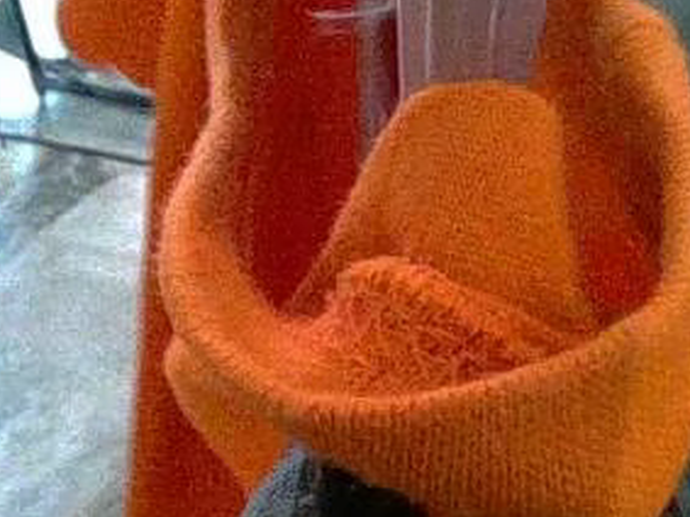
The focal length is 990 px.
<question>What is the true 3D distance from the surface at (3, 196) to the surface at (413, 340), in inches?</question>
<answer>The distance is about 50.0 inches.</answer>
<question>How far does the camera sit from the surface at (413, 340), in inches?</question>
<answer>Looks like 2.5 inches.</answer>
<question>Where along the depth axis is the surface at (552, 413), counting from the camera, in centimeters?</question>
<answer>Roughly 5.6 centimeters from the viewpoint.</answer>
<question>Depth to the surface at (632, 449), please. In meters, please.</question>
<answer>Around 0.058 meters.</answer>
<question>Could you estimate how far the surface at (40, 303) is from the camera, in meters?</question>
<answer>It's about 1.120 meters away.</answer>
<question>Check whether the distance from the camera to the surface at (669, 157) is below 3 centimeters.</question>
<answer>no</answer>
